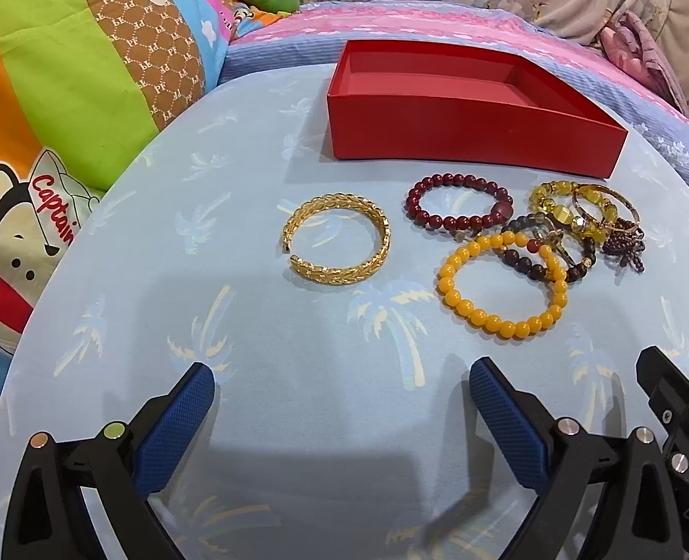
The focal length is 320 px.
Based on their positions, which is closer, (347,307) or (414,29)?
(347,307)

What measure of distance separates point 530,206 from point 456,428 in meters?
0.15

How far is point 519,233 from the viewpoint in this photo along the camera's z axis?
0.524 ft

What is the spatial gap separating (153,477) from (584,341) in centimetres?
17.8

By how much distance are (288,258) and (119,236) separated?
13.4 cm

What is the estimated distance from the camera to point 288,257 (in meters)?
0.16

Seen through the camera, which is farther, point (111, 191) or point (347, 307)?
point (111, 191)

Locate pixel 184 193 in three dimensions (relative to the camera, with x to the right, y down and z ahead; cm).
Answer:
(-11.8, -6.3, 20.5)

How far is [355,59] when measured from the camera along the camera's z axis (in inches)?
13.21

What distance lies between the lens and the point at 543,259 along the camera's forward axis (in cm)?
14.1

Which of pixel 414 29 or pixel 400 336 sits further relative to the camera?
pixel 414 29

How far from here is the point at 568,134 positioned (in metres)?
0.17

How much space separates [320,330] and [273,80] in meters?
0.39

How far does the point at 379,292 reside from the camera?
0.477 feet

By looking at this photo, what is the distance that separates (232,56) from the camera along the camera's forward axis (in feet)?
1.42

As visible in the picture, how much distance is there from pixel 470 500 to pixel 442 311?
8.3 centimetres

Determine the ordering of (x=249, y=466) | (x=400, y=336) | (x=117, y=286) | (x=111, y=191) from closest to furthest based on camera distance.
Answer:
(x=249, y=466) < (x=400, y=336) < (x=117, y=286) < (x=111, y=191)

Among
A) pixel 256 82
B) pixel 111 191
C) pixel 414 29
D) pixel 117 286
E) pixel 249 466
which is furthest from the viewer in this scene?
pixel 414 29

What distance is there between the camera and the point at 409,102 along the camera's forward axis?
0.17m

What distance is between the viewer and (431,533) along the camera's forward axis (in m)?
0.08

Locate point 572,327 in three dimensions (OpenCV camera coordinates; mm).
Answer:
(111, 24, 124)

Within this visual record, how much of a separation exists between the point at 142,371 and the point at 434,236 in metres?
0.17

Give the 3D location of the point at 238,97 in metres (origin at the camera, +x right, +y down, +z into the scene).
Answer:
(-0.134, -0.230, 0.335)
